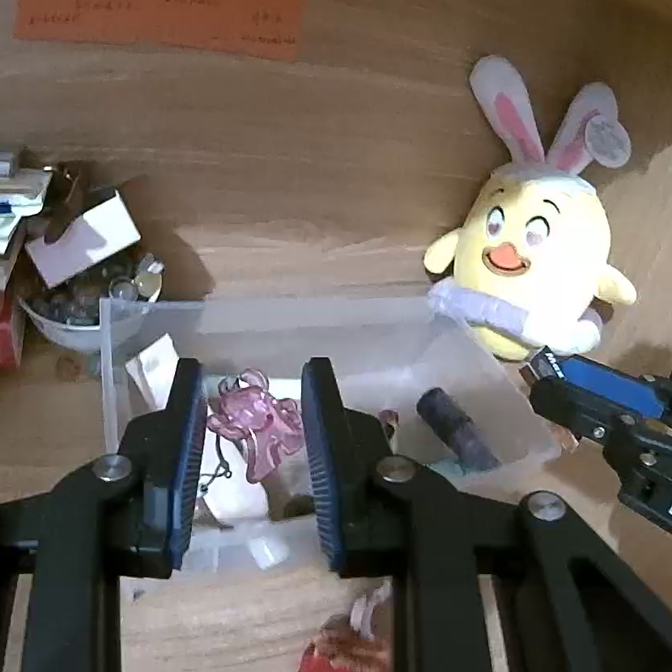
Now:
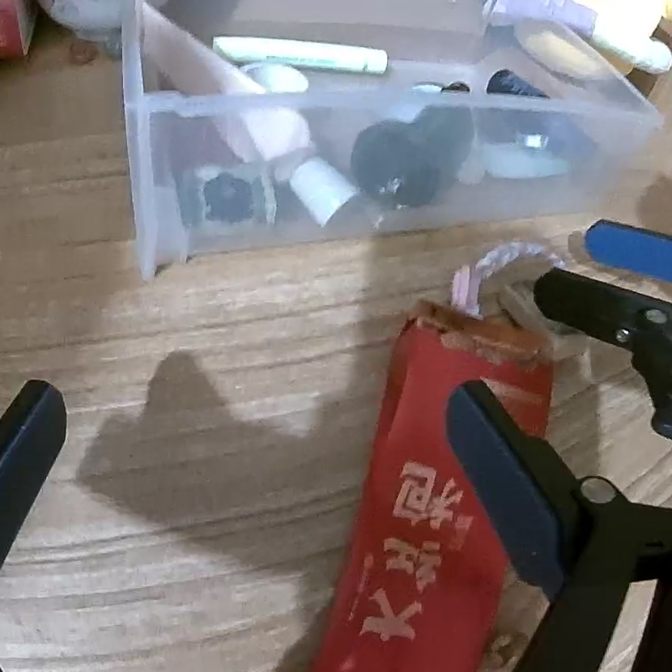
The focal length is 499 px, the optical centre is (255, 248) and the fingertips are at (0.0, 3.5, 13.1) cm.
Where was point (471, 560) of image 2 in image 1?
out of view
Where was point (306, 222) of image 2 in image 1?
[247, 565]
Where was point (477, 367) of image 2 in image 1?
out of view
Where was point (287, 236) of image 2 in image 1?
[230, 576]
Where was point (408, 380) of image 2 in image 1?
out of view
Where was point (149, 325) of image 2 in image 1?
[129, 637]
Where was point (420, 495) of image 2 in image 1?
out of view
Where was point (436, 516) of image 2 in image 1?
out of view
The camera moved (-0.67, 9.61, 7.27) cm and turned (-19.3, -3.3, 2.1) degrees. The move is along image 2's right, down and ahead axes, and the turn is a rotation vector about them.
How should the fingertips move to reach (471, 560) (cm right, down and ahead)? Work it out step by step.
In image 1: out of view, so can't triangulate
Depth ≈ 11.8 cm
Right of the camera ≈ 6.5 cm
Down from the camera ≈ 9.4 cm
From the fingertips = (right, down, depth) − fingertips = (6.5, 9.4, 11.8) − (0.0, 3.5, 13.1) = (6.5, 5.9, -1.3) cm
Would the fingertips close on that exact spot? no
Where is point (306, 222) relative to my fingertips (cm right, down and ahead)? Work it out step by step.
In image 1: (247, 565)
Lens distortion: too large to triangulate
Depth ≈ 19.2 cm
Right of the camera = (x − centre x) × depth ÷ focal length = (306 − 255) × 19.2 ÷ 499 = 2.0 cm
Down from the camera = (y − centre y) × depth ÷ focal length = (222 − 248) × 19.2 ÷ 499 = -1.0 cm
From the fingertips = (right, down, depth) − fingertips = (2.0, -1.0, 19.2) − (0.0, 3.5, 13.1) = (2.0, -4.5, 6.1) cm
Would the fingertips close on that exact spot? no
